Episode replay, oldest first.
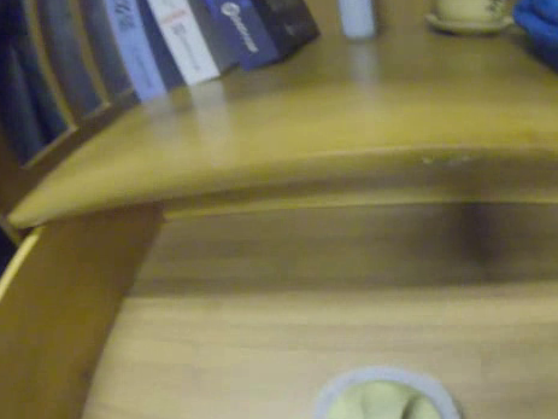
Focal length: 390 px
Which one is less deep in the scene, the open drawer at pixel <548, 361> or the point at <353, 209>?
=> The open drawer at pixel <548, 361>
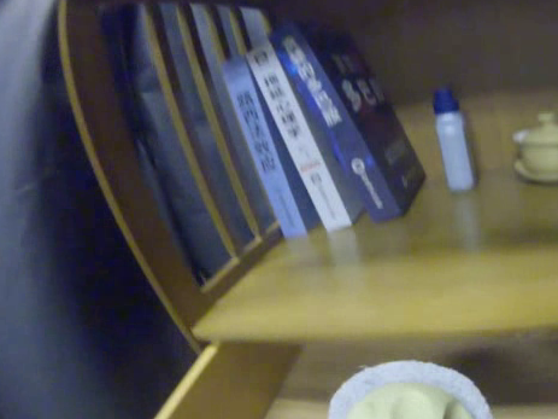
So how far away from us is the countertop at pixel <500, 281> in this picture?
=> 23.0 centimetres
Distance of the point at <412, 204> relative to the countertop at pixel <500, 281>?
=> 20.3 centimetres
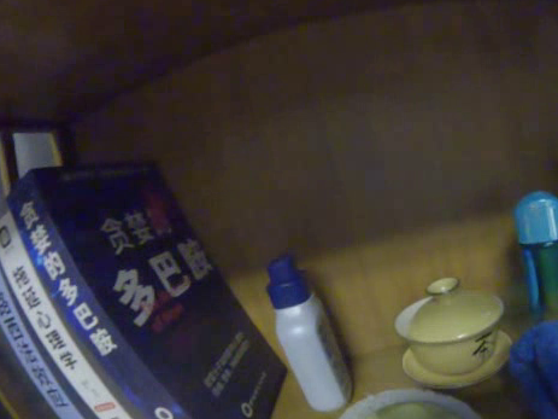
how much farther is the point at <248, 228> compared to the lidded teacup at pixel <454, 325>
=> 11.9 centimetres
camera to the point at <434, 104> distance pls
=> 30.3 centimetres
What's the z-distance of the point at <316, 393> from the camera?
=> 25.1 centimetres
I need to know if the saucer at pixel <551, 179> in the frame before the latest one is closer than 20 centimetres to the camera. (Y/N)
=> N
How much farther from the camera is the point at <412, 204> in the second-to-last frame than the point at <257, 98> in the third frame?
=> 9.3 centimetres
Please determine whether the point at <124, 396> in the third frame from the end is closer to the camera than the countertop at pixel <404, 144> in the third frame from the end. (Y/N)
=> N
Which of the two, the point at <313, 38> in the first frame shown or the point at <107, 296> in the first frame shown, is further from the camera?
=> The point at <313, 38> in the first frame shown
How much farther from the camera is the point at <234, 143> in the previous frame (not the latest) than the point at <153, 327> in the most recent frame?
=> 20.6 centimetres
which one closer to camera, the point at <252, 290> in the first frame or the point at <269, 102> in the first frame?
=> The point at <269, 102> in the first frame
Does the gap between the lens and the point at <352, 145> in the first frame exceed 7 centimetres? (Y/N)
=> Y
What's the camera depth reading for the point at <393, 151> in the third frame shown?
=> 31.4 centimetres
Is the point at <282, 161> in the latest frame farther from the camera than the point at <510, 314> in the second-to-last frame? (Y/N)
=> Y
